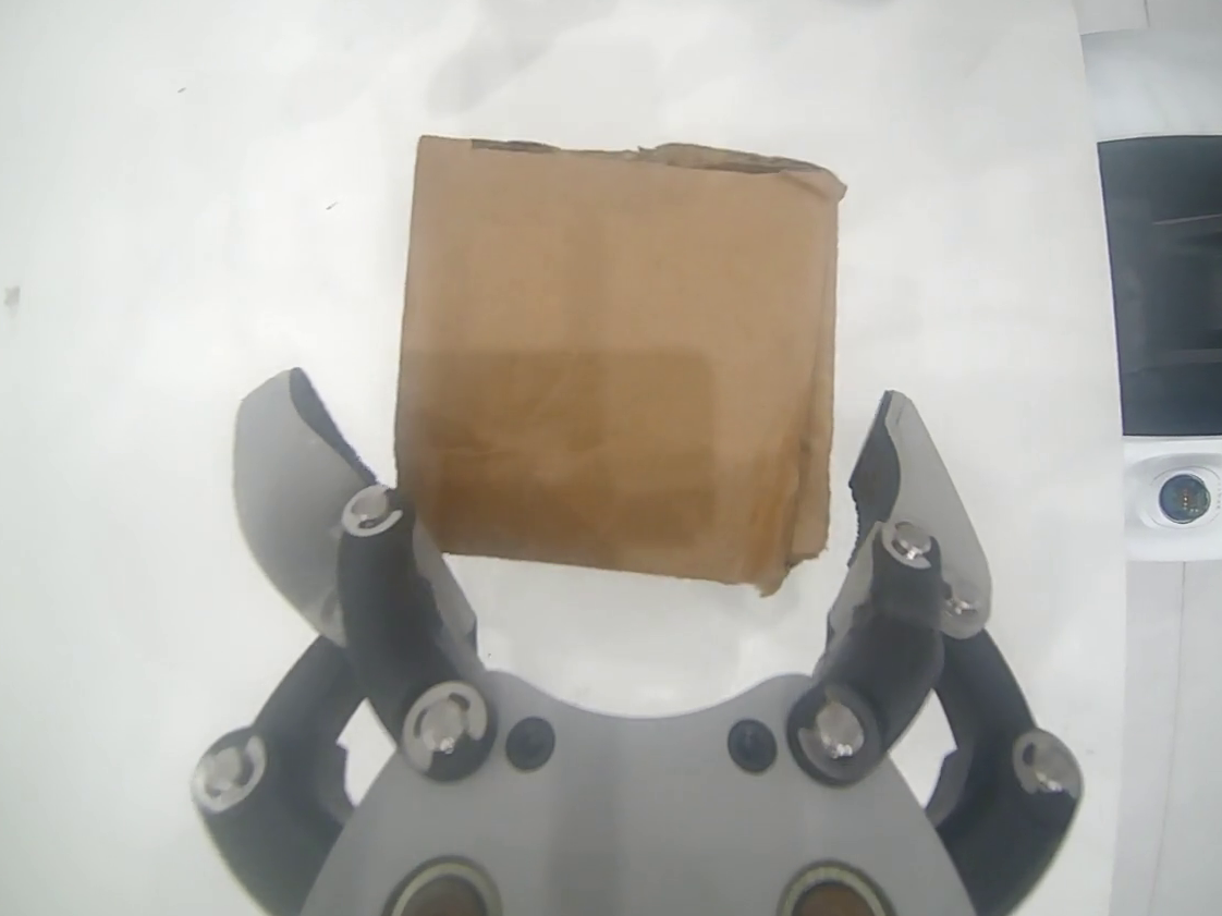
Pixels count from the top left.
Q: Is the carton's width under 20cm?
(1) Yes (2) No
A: 1
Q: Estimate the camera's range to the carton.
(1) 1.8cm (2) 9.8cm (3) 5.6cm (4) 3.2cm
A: 2
